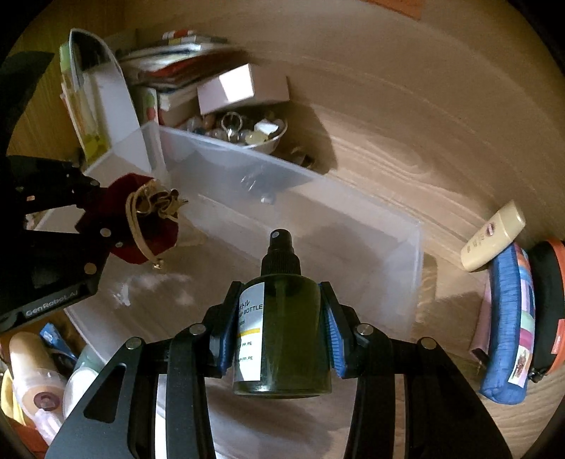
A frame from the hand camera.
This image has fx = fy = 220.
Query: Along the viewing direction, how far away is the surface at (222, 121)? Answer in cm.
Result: 18.7 cm
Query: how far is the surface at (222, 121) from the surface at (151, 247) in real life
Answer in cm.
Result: 13.6 cm
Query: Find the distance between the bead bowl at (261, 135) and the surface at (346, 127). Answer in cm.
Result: 9.7 cm
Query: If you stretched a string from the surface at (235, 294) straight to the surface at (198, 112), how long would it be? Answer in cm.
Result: 21.2 cm
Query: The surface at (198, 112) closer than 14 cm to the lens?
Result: No
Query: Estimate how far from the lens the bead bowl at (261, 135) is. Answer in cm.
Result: 19.4 cm
